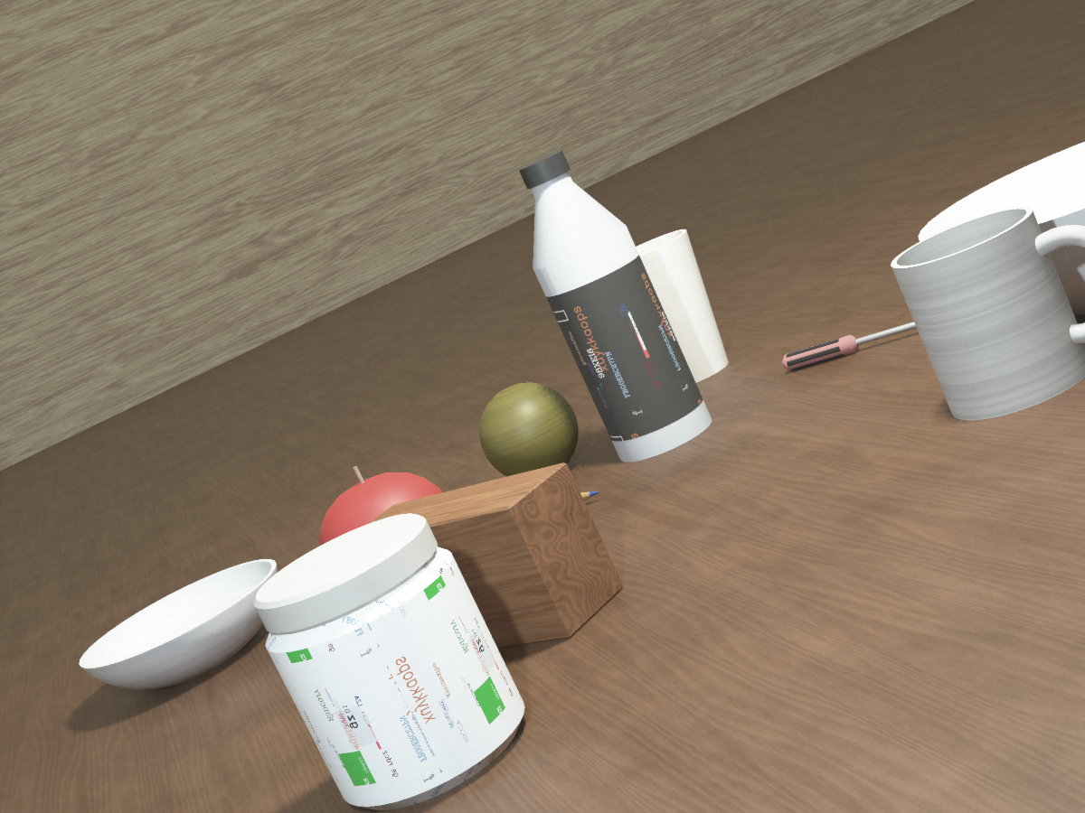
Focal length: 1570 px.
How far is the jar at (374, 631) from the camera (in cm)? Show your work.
True span ≈ 11.7 cm
Edges: (329, 541), (452, 788)
Span in pixels = √((452 − 329)² + (788 − 541)²) = 276 px
Distance = focal length × true span / span in pixels = 1570 × 11.7 / 276 = 66.6 cm
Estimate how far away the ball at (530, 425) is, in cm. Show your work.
True span ≈ 6.5 cm
Edges: (479, 437), (575, 415)
Span in pixels = √((575 − 479)² + (437 − 415)²) = 98 px
Distance = focal length × true span / span in pixels = 1570 × 6.5 / 98 = 104.1 cm
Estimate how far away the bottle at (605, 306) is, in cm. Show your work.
True span ≈ 19.8 cm
Edges: (539, 159), (670, 449)
Span in pixels = √((670 − 539)² + (449 − 159)²) = 318 px
Distance = focal length × true span / span in pixels = 1570 × 19.8 / 318 = 97.8 cm
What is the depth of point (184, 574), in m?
1.300
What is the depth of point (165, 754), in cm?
84.3
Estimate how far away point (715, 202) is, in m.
2.166
